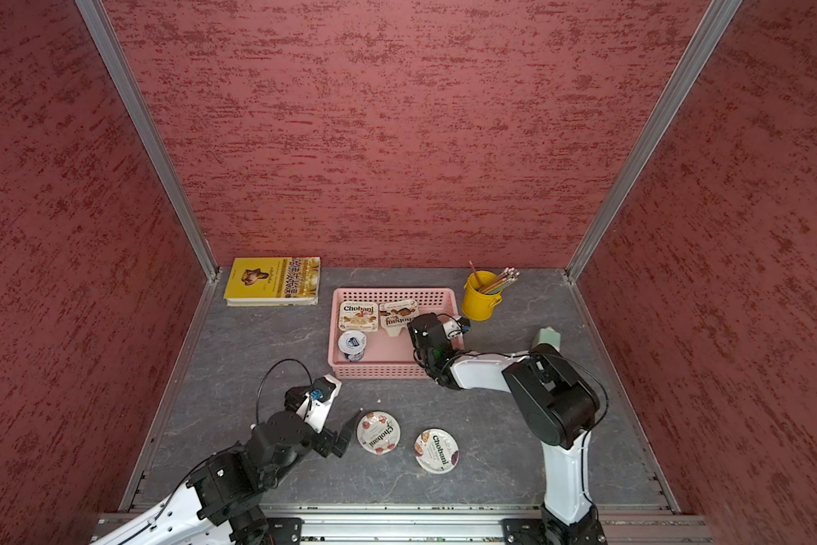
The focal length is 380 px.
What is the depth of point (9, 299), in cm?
57.8
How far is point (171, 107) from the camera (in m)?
0.871
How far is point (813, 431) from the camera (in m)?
0.586
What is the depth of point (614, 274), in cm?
106.2
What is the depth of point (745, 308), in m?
0.693
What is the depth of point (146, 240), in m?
0.919
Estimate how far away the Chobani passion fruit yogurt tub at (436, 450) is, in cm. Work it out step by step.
Edges: (413, 450), (460, 450)
Actual size ≈ 10.0 cm
Size in the image = 460 - 413 = 47 px
Distance from the camera = focal length × actual size / size in the image = 380 × 10.0 / 47 = 80.9 cm
